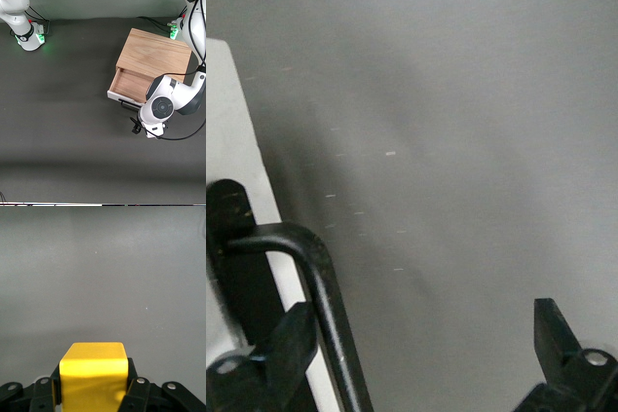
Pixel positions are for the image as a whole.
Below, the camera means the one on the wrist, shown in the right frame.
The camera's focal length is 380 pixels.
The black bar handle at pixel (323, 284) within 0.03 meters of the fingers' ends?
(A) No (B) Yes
A
